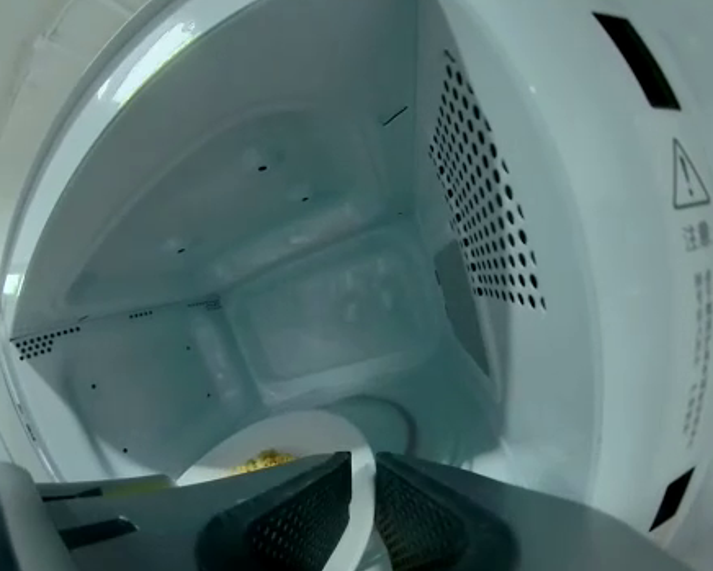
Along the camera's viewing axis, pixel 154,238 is 15.6 cm out.
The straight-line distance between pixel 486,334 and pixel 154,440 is 30.2 cm.
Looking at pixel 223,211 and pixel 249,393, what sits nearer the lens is pixel 223,211.
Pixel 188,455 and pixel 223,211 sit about 24.3 cm from each other.
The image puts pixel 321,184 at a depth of 18.5 cm.
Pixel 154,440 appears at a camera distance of 17.7 cm.
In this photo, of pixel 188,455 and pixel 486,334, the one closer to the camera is pixel 486,334.
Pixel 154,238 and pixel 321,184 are 13.0 cm apart.
